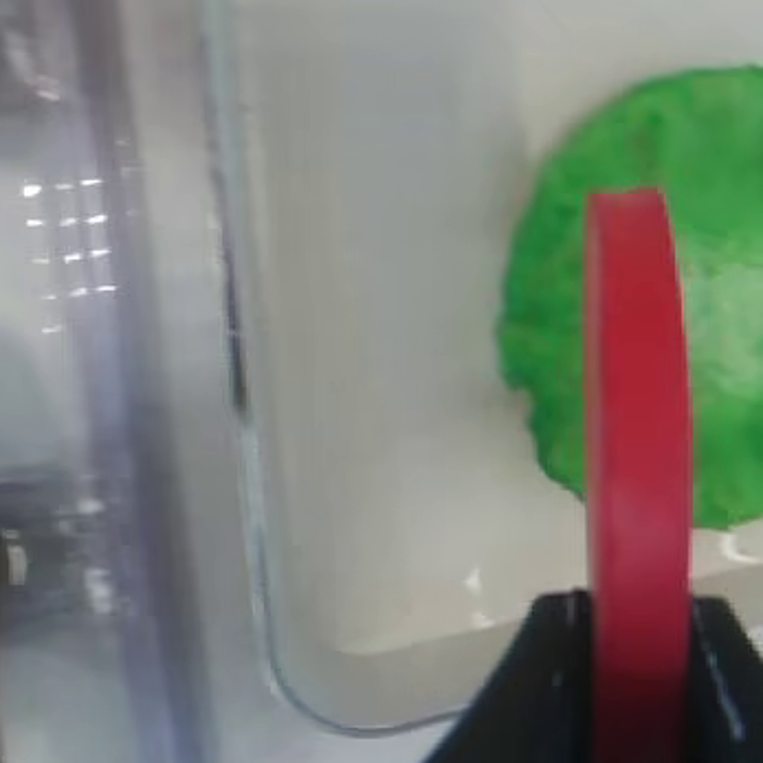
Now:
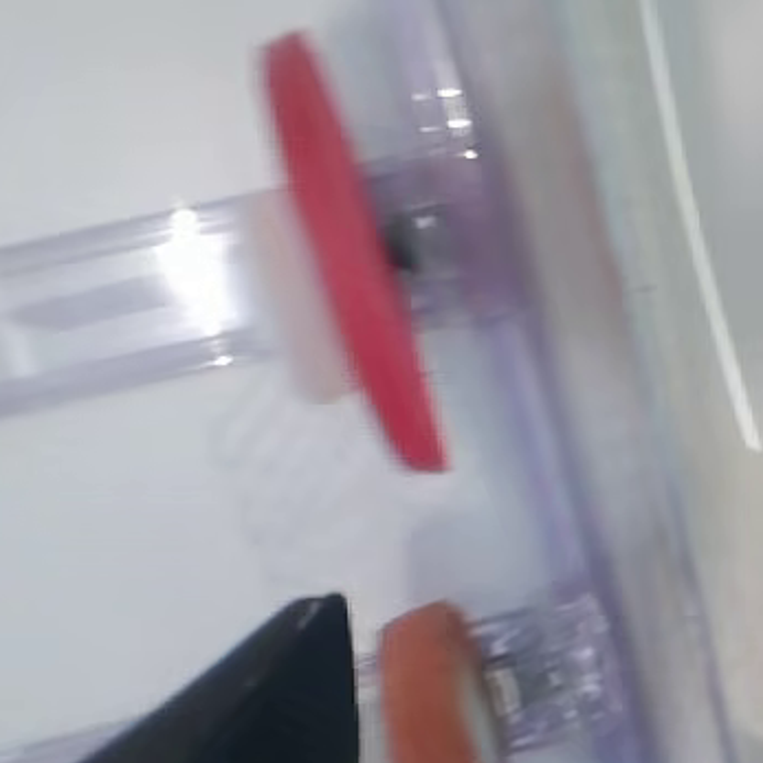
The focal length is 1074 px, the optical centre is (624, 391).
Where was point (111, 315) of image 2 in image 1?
out of view
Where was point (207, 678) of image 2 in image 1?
on the gripper
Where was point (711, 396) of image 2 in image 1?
[300, 241]
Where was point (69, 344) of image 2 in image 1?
out of view
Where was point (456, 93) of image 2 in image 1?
out of view
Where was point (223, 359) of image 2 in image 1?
out of view
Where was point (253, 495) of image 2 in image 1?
out of view
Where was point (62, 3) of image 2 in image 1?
out of view
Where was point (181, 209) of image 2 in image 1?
out of view
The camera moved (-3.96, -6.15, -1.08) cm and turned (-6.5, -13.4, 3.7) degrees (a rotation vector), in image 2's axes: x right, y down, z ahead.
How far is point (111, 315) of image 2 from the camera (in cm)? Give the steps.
Match in image 1: out of view, so can't triangulate
Estimated depth ≈ 23.3 cm
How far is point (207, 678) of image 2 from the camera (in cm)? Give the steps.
Match in image 1: it moves with the camera, so can't triangulate
Estimated depth ≈ 9.7 cm
